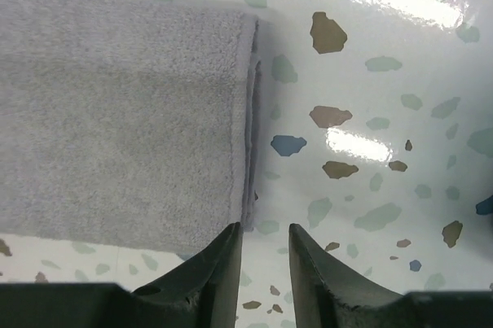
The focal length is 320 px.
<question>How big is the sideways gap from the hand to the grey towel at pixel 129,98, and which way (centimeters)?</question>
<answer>Left by 6.5 cm.</answer>
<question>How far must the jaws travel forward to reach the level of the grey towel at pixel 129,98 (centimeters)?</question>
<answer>5.1 cm.</answer>
